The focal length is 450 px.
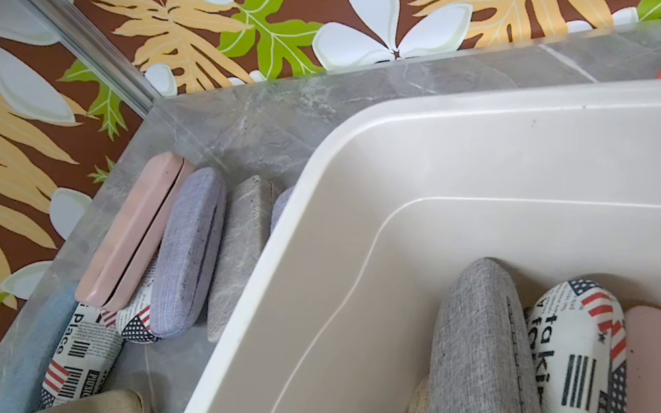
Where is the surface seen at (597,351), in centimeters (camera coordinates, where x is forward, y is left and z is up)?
(18.3, -12.3, -6.2)

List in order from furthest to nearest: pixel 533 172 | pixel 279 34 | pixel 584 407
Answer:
pixel 279 34 → pixel 533 172 → pixel 584 407

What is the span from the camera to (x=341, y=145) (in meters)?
0.23

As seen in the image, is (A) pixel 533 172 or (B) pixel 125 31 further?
(B) pixel 125 31

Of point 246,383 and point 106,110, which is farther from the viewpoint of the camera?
point 106,110

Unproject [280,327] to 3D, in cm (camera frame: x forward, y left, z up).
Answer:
(20.4, 2.0, -5.0)

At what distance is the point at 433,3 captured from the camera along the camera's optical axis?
1.714 ft

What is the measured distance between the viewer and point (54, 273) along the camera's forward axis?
2.260ft

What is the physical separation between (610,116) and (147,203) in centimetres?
44.7

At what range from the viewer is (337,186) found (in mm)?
229

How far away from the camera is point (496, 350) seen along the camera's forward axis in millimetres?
196

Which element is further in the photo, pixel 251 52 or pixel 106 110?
pixel 106 110

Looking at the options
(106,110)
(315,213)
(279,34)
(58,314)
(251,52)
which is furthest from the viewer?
(106,110)

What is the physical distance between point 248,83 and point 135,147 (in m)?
0.19

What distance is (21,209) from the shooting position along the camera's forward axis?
2.456ft

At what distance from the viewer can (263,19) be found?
25.71 inches

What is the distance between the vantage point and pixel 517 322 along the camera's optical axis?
21.7cm

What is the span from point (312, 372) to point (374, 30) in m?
0.47

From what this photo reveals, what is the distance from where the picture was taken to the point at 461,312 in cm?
23.9

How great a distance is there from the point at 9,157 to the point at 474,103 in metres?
0.73

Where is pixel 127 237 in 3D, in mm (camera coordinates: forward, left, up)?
(493, 188, -33)

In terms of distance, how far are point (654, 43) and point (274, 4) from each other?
17.32 inches

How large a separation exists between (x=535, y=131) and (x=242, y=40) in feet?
1.90
